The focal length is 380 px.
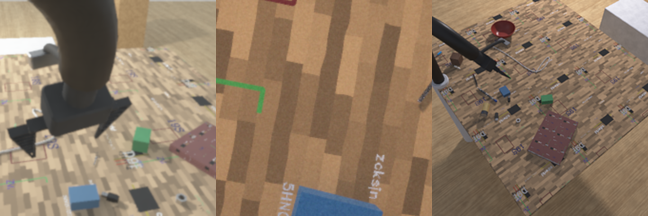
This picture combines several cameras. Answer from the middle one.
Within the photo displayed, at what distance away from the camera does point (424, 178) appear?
25.8 centimetres

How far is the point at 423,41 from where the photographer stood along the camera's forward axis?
10.23 inches

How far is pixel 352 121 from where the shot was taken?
253 mm

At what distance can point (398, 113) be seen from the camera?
25.7cm
